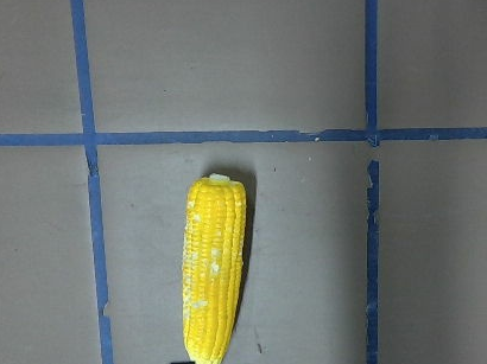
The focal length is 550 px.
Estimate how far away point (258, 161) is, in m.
0.471
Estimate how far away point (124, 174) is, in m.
0.470
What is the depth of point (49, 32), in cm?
44.7
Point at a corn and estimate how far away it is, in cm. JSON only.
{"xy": [214, 232], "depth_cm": 43.1}
